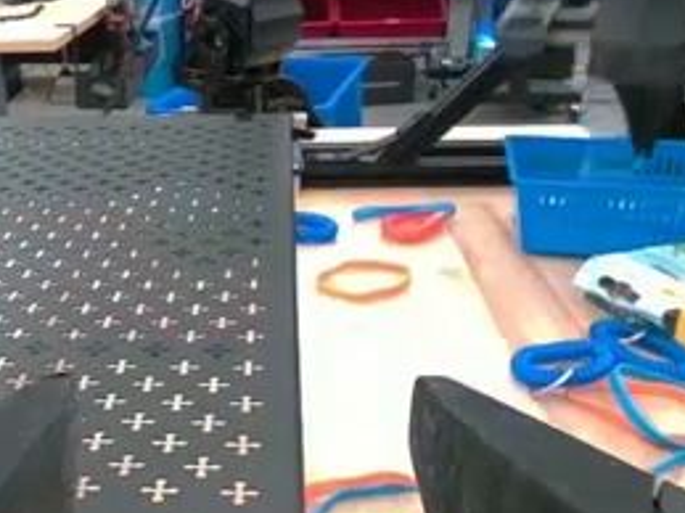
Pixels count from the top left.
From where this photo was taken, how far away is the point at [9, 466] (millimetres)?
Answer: The point at [9, 466] is at a depth of 74 millimetres.
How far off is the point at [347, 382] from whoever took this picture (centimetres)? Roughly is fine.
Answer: Seen from the camera, the point at [347, 382] lies at a depth of 46 centimetres.
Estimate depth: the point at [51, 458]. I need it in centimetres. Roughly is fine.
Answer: The point at [51, 458] appears at a camera distance of 9 centimetres.
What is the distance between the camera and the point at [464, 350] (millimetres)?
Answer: From the viewpoint of this photo, the point at [464, 350] is 497 millimetres away.
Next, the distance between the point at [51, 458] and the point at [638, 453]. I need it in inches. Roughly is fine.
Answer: The direct distance between the point at [51, 458] and the point at [638, 453] works out to 15 inches.
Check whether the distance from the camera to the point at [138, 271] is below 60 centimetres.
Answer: yes
